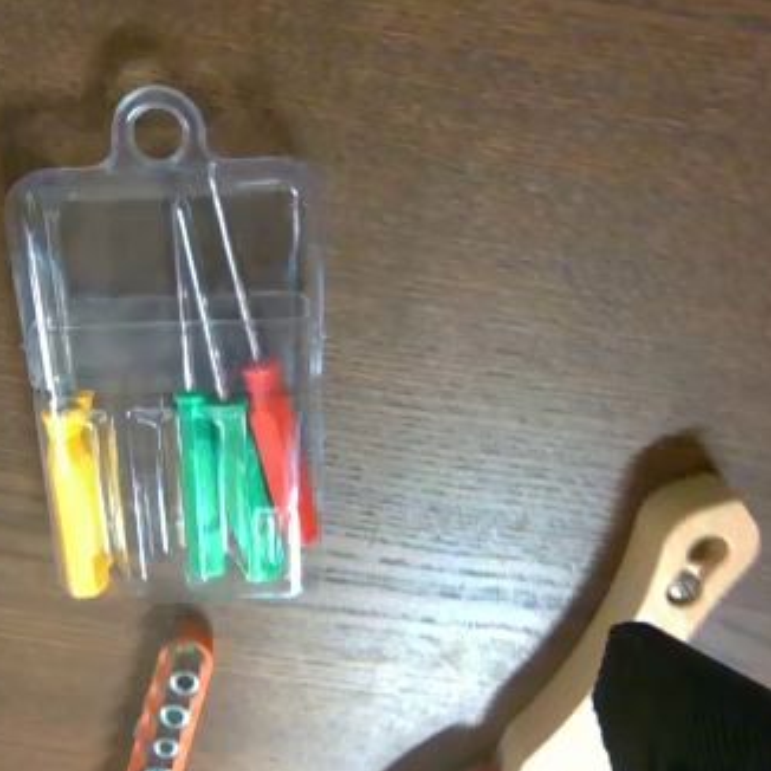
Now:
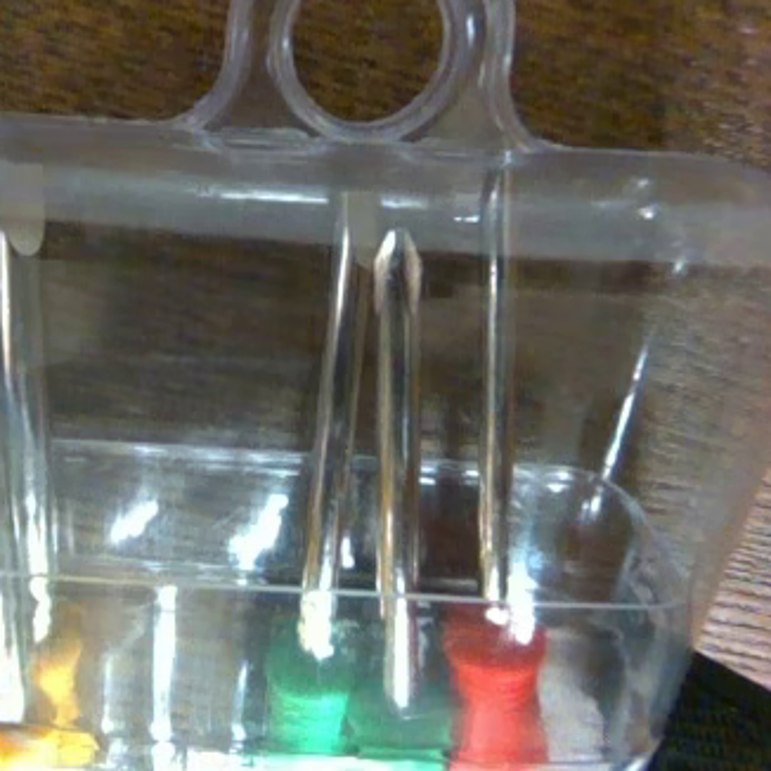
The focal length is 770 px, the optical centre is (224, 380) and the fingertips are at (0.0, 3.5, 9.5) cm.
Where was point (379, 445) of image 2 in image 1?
[194, 282]
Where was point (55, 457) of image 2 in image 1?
[69, 304]
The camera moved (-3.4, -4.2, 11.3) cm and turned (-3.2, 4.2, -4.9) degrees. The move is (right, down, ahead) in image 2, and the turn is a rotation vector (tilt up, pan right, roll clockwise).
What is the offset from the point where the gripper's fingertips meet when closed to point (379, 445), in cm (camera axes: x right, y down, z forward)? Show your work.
In image 1: (194, 282)
Lens distortion: small
Corrected for the turn = (194, 282) rotated by (3.2, -4.2, 4.9) degrees = (147, 233)
Disparity in x = 147 - 379 = -232 px
Pixels from centre = 147 - 224 = -77 px
Depth = (focal length * move right - pixels from centre * move ahead) / disparity = (770 * (-3.4) - (-77) * 11.3) / (-232) = (-2618 - (-870.1)) / (-232) = -1747.9 / (-232) = 7.5 cm
Right of the camera = (x - centre x) * depth / focal length = (379 - 224) * 7.5 / 770 = 1.5 cm
Down from the camera = (y - centre y) * depth / focal length = (445 - 380) * 7.5 / 770 = 0.6 cm
Offset = (right, down, depth) - fingertips = (1.5, 0.6, 7.5) - (0.0, 3.5, 9.5) = (1.5, -2.9, -2.0) cm
Is that point where the fingertips would close? no
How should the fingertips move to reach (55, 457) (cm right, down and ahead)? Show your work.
In image 1: (69, 304)
Lens distortion: small
Corrected for the turn = (69, 304) rotated by (3.2, -4.2, 4.9) degrees = (17, 243)
Disparity in y = 243 - 457 = -214 px
Pixels from centre = 243 - 380 = -137 px
Depth = (focal length * move down - pixels from centre * move ahead) / disparity = (770 * (-4.2) - (-137) * 11.3) / (-214) = (-3234 - (-1548.1)) / (-214) = -1685.9 / (-214) = 7.9 cm
Right of the camera = (x - centre x) * depth / focal length = (55 - 224) * 7.9 / 770 = -1.7 cm
Down from the camera = (y - centre y) * depth / focal length = (457 - 380) * 7.9 / 770 = 0.8 cm
Offset = (right, down, depth) - fingertips = (-1.7, 0.8, 7.9) - (0.0, 3.5, 9.5) = (-1.7, -2.7, -1.6) cm
Is that point where the fingertips would close? no
